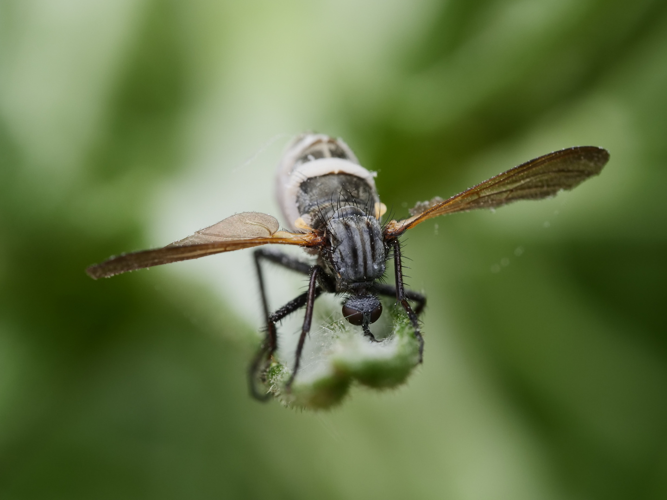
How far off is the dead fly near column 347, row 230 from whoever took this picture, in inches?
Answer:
It's roughly 1.3 in from the lens.
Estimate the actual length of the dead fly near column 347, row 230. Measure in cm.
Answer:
Looks like 1.9 cm.
